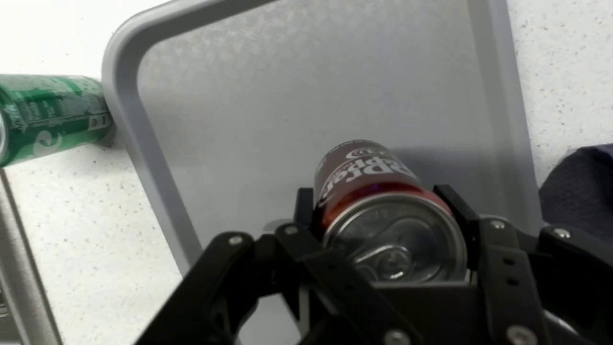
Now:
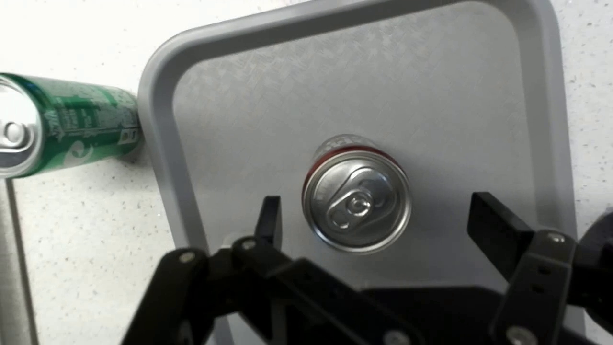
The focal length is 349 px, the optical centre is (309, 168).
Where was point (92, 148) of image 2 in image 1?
[60, 137]
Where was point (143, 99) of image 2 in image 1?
[107, 85]
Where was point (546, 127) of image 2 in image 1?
[497, 75]
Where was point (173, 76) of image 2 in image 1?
[133, 60]
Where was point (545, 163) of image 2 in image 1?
[500, 111]
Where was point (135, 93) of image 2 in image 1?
[100, 79]
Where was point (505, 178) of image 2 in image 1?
[463, 129]
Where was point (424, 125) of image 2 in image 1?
[379, 85]
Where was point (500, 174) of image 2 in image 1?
[458, 126]
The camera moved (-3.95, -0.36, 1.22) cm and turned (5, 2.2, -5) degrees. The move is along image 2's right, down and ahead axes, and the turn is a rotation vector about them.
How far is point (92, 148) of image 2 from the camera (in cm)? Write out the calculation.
Same point in image 1: (60, 137)
Lens distortion: small
Without the rotation = (60, 137) rotated by (-5, -2.2, 5) degrees = (43, 144)
Shift in x = 43 − 92 = -49 px
Pixels from centre = 43 − 309 = -266 px
Depth = (focal length × move right − pixels from centre × move ahead) ÷ shift = (349 × (-3.95) − (-266) × 1.22) ÷ (-49) = (-1378.55 − (-324.52)) ÷ (-49) = -1054.03 ÷ (-49) = 21.5 cm
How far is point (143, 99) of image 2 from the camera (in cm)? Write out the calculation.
Same point in image 1: (107, 85)
Lens distortion: small
Without the rotation = (107, 85) rotated by (-5, -2.2, 5) degrees = (100, 97)
Shift in x = 100 − 143 = -43 px
Pixels from centre = 100 − 309 = -209 px
Depth = (focal length × move right − pixels from centre × move ahead) ÷ shift = (349 × (-3.95) − (-209) × 1.22) ÷ (-43) = (-1378.55 − (-254.98)) ÷ (-43) = -1123.57 ÷ (-43) = 26.1 cm
